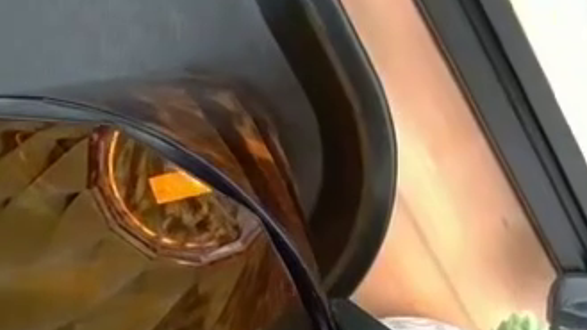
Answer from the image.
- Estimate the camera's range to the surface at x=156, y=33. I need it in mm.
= 191
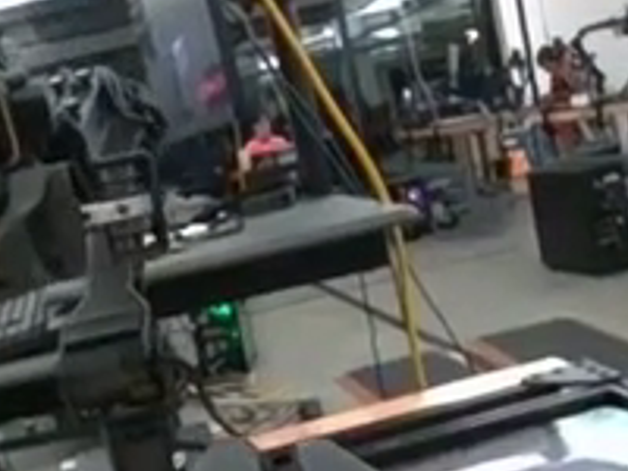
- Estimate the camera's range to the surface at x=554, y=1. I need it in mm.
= 5843
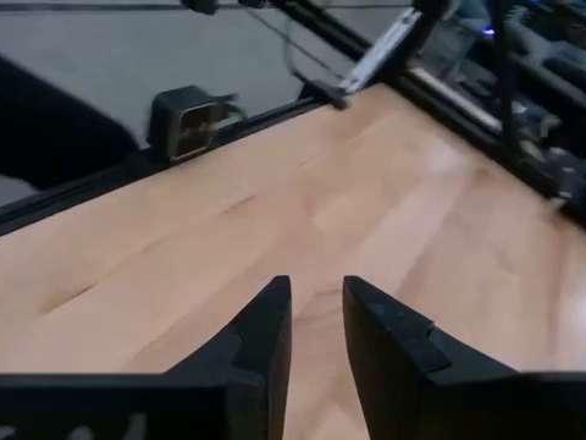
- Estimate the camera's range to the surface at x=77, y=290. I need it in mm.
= 213
